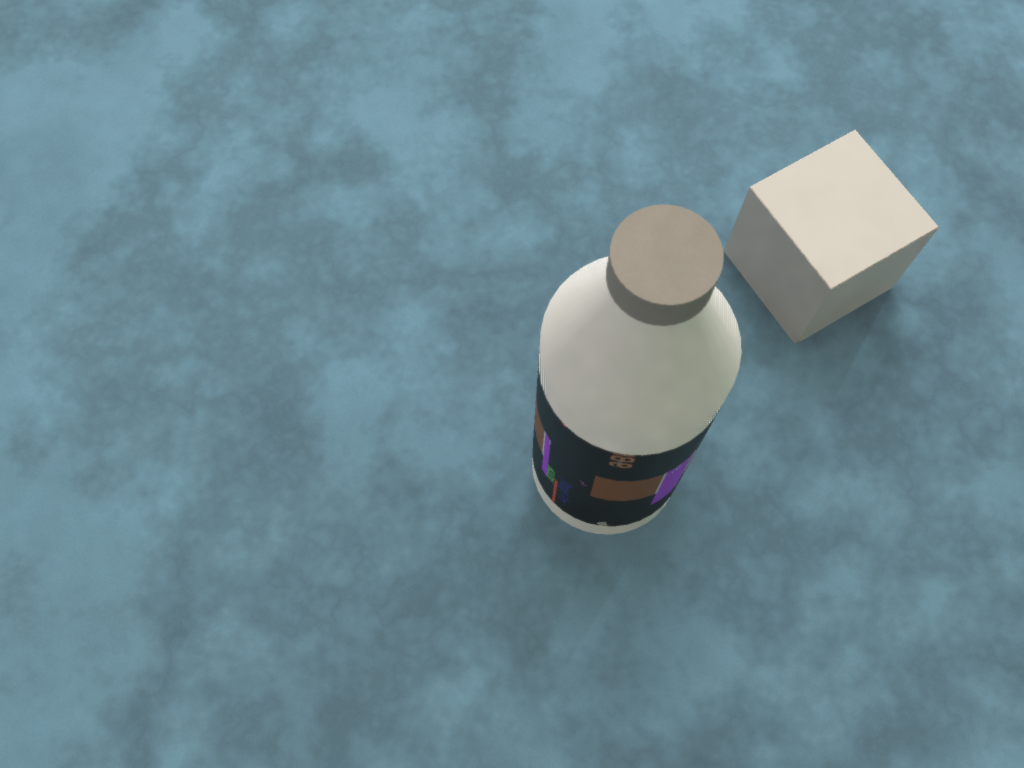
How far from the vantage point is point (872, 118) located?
0.510 meters

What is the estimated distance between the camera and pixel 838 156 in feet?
1.429

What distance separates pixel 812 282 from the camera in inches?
16.65

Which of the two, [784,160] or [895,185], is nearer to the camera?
[895,185]

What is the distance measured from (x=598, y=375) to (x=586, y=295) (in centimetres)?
2.4

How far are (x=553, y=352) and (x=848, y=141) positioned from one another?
0.205 meters

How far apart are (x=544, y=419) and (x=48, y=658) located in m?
0.231

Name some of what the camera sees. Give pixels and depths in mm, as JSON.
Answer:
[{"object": "bottle", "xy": [632, 371], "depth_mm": 293}]

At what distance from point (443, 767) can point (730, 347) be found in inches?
8.14

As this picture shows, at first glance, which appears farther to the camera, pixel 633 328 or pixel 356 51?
pixel 356 51

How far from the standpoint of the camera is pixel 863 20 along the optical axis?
0.533 meters

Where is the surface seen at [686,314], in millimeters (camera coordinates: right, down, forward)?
(46, -19, 271)

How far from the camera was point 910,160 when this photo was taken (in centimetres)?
50.1

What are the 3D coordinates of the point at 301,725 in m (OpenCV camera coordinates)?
(-0.084, 0.136, 0.405)

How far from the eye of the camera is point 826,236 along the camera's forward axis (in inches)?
16.59

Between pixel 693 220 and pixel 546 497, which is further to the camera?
pixel 546 497

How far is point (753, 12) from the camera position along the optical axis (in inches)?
21.04

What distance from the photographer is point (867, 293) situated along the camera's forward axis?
0.456 m
